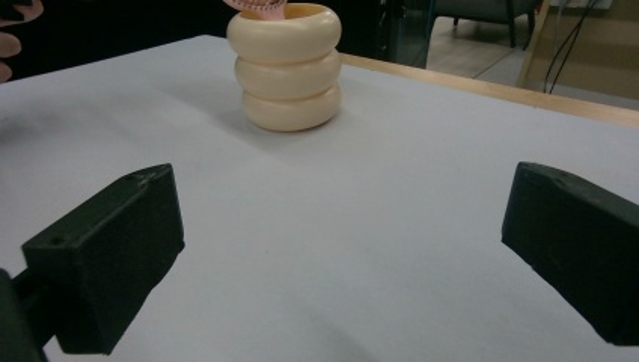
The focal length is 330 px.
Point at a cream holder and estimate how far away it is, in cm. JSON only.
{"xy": [287, 64], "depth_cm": 27.8}
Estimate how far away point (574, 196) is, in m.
0.07
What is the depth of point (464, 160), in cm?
26.5
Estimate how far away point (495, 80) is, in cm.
221.2
